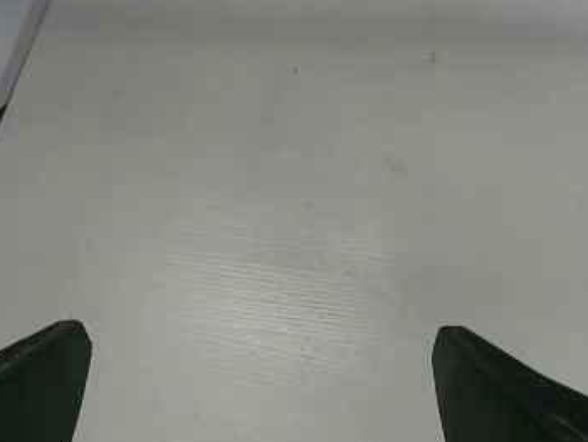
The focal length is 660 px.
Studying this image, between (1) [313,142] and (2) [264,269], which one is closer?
(2) [264,269]

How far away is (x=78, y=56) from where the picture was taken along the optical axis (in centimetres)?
47.6

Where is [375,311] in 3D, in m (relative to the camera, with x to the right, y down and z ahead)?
(0.049, 0.054, 0.392)

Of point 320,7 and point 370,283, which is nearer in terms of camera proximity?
point 370,283

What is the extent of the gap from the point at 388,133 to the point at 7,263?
0.855 ft

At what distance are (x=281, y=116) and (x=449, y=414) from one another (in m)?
0.337

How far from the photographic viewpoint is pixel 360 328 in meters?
0.388

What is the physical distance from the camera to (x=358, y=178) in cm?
42.9

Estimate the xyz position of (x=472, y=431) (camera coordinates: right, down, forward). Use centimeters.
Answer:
(3.3, 3.8, 11.8)

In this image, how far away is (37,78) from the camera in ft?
1.538

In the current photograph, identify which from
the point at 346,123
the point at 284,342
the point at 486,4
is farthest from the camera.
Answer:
the point at 486,4

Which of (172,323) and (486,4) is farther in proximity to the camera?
(486,4)

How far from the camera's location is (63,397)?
0.435ft

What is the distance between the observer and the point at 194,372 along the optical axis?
38.0 centimetres

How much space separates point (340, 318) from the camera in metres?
0.391

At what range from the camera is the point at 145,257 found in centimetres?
41.0

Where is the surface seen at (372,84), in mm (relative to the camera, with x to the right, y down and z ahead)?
(53, -93, 459)

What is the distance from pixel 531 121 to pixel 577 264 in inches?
4.03

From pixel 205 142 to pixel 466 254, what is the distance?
185mm

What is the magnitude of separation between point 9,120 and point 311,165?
21.3cm

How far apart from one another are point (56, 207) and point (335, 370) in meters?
0.208

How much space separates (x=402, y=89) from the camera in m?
0.456

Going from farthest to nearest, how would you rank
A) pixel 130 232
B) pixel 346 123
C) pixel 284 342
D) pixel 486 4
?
1. pixel 486 4
2. pixel 346 123
3. pixel 130 232
4. pixel 284 342
